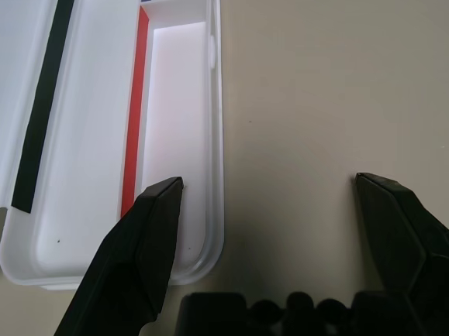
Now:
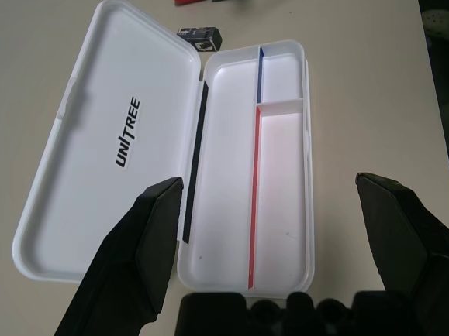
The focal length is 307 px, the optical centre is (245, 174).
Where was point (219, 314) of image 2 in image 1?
on the gripper
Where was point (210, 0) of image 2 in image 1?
out of view
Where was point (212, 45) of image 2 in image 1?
out of view
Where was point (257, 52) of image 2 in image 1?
out of view
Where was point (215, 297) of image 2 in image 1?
on the gripper
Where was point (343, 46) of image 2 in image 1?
out of view
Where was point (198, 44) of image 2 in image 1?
out of view
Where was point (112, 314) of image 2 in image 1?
on the gripper
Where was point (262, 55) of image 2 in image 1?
out of view
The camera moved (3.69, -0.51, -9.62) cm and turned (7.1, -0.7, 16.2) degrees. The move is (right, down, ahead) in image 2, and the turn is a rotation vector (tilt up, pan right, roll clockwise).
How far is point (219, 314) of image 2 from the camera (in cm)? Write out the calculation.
Match in image 1: it moves with the camera, so can't triangulate
Depth ≈ 6.2 cm
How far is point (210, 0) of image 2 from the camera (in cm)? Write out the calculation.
Match in image 1: out of view, so can't triangulate
Depth ≈ 32.4 cm
